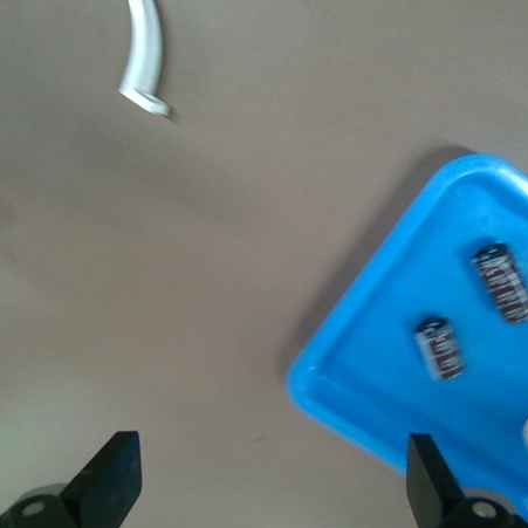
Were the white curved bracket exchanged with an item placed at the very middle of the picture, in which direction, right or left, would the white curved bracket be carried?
Right.
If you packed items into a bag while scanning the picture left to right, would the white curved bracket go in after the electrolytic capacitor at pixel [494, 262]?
No.
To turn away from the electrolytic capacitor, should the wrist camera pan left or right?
Left.
